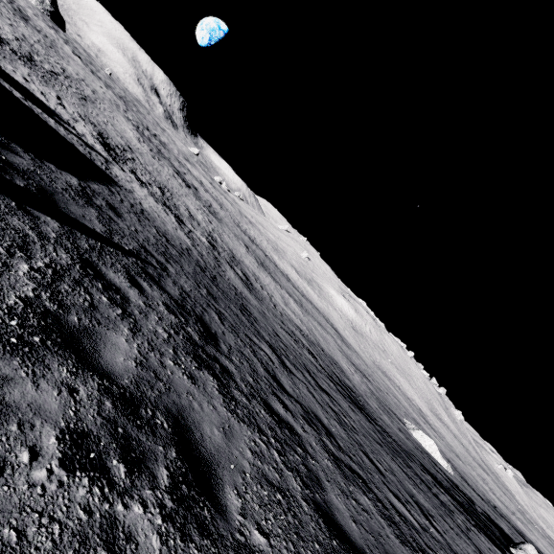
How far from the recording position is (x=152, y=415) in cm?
314

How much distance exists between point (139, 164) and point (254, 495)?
2934 cm

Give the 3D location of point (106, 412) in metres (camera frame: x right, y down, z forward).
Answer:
(-1.50, 1.20, 2.71)

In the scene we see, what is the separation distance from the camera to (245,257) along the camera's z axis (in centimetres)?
3556

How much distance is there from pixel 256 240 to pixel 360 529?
62534 millimetres

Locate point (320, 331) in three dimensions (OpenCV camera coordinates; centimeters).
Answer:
(553, 688, 3834)

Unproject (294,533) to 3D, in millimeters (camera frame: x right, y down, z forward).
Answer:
(197, 2817, 3280)

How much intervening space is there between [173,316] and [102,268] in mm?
1517

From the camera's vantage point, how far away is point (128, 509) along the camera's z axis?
212 centimetres

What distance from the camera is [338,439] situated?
8.12 m

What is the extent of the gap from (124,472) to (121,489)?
5.9 inches

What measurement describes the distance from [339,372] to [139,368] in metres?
23.9

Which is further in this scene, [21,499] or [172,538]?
[172,538]

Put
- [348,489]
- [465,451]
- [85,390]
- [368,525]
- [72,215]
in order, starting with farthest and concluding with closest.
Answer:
[465,451] > [72,215] > [348,489] > [368,525] > [85,390]

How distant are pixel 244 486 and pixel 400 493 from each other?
7557 mm

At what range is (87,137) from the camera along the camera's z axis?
778 inches

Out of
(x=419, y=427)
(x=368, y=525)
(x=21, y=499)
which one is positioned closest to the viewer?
(x=21, y=499)

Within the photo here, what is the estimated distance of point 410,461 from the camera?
1575 centimetres

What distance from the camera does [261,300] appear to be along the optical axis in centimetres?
2281

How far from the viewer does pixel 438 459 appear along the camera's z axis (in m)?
30.0

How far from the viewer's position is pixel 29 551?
1.55 metres

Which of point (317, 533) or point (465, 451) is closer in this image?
point (317, 533)

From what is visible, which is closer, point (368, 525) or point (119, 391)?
point (119, 391)
